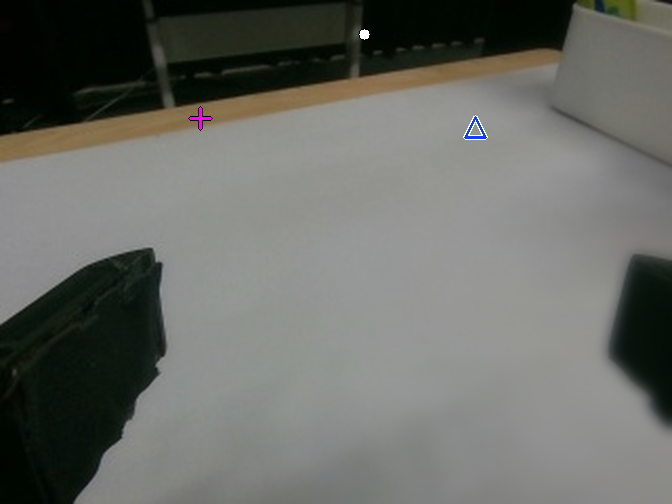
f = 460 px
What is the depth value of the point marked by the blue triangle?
Estimated at 0.424 m.
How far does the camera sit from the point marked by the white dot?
2.392 m from the camera.
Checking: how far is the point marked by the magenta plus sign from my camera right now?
Roughly 0.467 m from the viewpoint.
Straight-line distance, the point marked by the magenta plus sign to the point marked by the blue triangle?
Roughly 0.273 m in a straight line.
